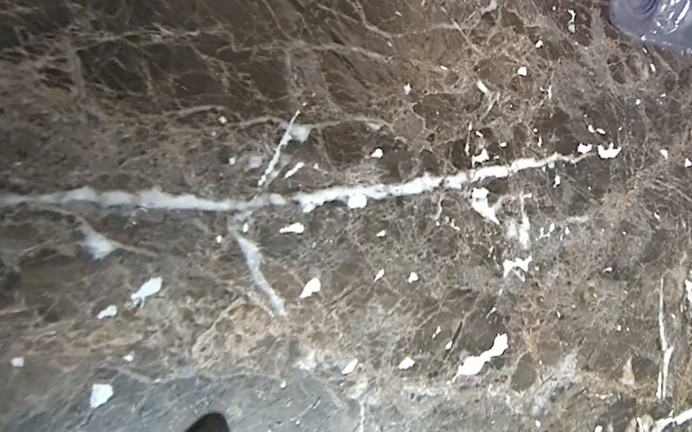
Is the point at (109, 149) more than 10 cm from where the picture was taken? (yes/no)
yes
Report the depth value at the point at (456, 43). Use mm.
255 mm
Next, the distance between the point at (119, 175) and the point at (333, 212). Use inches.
2.9 in
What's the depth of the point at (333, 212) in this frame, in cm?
23.5 cm
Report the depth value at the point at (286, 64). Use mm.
225 mm
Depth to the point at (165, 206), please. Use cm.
21.2 cm
